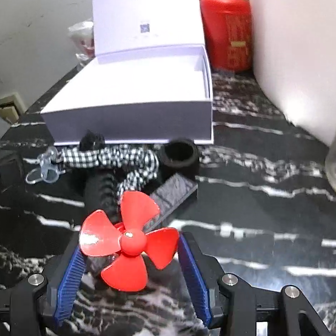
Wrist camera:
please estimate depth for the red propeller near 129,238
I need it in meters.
0.105 m
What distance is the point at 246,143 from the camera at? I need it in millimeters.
257 mm
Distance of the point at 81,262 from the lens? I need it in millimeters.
94 mm
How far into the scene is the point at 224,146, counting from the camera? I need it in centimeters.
25.7 cm
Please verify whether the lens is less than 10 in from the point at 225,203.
Yes
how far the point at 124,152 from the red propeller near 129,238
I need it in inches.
4.6 in
